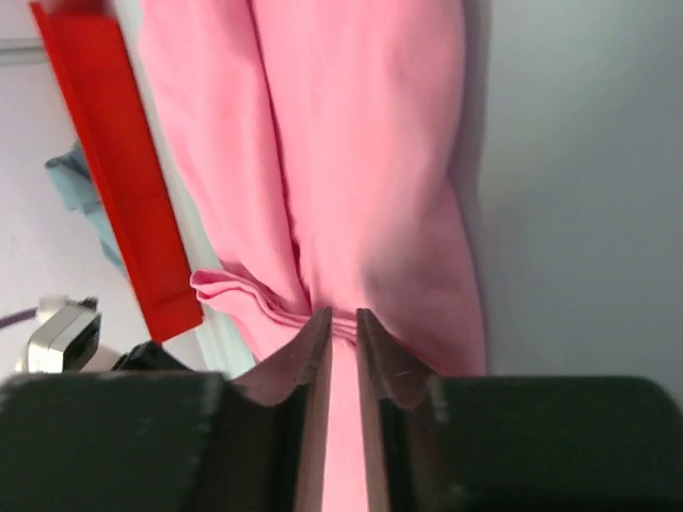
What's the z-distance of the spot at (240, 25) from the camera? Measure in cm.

18.1 centimeters

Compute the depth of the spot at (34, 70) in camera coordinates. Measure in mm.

658 millimeters

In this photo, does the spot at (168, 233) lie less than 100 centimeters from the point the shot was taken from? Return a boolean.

true

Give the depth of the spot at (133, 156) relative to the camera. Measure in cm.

48.8 centimeters

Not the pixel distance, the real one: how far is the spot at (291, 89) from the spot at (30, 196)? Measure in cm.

72.7 centimeters

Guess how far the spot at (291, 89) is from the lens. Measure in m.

0.169 meters

